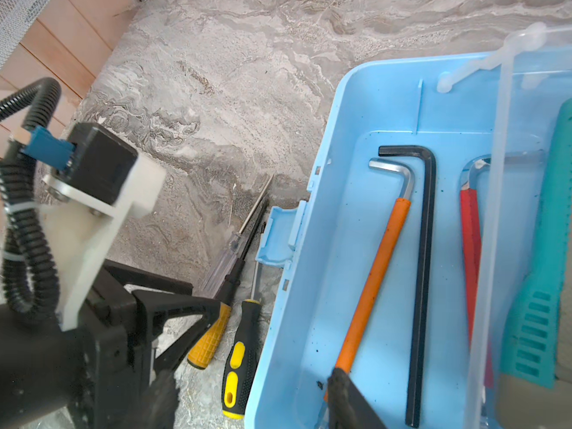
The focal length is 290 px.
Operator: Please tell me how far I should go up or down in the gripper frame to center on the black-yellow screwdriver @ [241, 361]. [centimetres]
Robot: down: 10.8
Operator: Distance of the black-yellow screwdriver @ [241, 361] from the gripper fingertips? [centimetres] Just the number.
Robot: 14.5
